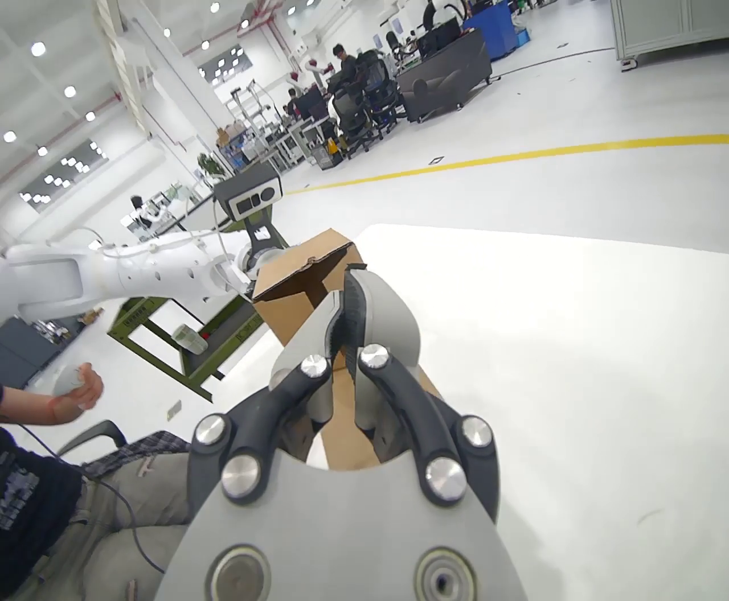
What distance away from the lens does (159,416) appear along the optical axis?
6.107 ft

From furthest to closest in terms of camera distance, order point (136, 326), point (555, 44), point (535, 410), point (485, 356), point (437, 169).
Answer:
point (555, 44) → point (437, 169) → point (136, 326) → point (485, 356) → point (535, 410)

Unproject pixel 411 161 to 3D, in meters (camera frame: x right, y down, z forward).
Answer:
(0.671, -1.467, 2.973)

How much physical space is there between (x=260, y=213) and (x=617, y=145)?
2.061 meters

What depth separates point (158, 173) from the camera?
542.7 cm

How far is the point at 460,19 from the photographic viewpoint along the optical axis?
3327 mm

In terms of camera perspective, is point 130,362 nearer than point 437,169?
No

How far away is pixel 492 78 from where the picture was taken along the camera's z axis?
3.660m

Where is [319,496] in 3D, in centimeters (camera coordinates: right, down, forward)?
(-0.6, 4.2, 5.5)

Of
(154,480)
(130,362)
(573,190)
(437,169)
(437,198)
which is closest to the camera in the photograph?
(154,480)

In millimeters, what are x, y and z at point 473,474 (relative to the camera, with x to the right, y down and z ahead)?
(28, 42, 60)

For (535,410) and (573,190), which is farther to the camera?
(573,190)

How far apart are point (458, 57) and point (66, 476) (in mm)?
4801

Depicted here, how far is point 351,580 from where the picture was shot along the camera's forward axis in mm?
45

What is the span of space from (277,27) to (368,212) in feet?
19.759

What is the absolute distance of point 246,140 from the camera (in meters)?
5.123

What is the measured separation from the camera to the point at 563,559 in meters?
0.189

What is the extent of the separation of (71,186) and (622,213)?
7699 millimetres

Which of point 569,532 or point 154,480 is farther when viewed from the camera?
point 154,480

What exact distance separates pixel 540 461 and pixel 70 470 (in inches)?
33.82

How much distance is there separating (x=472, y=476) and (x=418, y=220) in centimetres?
208.3

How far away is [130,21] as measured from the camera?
3.578 m

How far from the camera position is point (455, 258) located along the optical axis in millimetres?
487
